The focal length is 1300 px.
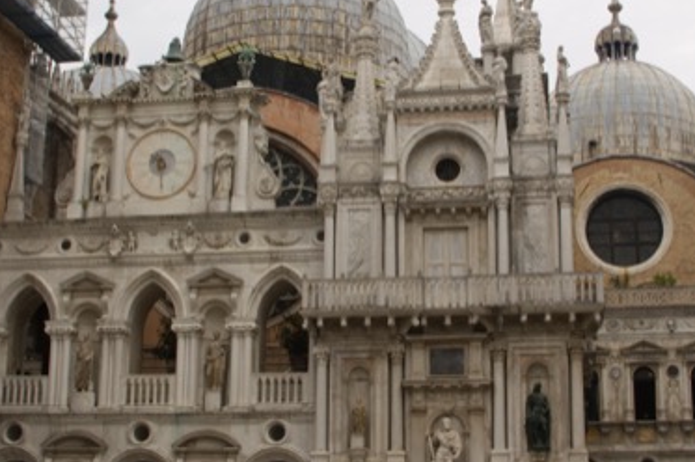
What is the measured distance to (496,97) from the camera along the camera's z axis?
109 ft

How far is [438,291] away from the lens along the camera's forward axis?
1224 inches

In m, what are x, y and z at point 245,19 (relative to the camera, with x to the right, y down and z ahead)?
(-3.81, -7.90, 48.56)

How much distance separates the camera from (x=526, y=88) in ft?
111

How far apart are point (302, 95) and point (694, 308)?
1578 centimetres

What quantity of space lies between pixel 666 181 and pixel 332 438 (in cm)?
2140

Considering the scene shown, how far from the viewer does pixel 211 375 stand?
109 ft

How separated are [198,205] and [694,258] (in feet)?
66.6

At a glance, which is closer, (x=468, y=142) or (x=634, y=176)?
(x=468, y=142)

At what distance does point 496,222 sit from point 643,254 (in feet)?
55.7

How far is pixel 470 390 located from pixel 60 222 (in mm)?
12010

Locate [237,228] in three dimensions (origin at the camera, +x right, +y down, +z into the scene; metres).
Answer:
(-2.84, -0.08, 33.83)

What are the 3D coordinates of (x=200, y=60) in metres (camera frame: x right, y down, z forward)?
(-5.47, -6.36, 48.62)

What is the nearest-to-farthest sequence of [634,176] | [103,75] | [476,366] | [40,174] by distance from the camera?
[476,366] < [40,174] < [634,176] < [103,75]

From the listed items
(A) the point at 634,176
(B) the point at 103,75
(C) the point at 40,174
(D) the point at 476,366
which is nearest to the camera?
(D) the point at 476,366

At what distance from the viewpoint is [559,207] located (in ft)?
106

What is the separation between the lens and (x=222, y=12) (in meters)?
49.3

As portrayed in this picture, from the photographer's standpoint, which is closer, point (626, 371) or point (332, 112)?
point (332, 112)

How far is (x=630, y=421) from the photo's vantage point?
133ft

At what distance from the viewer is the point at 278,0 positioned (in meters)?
48.5

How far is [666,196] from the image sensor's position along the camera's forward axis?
4733 cm

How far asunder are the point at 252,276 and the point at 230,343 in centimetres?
179

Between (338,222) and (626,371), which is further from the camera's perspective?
(626,371)
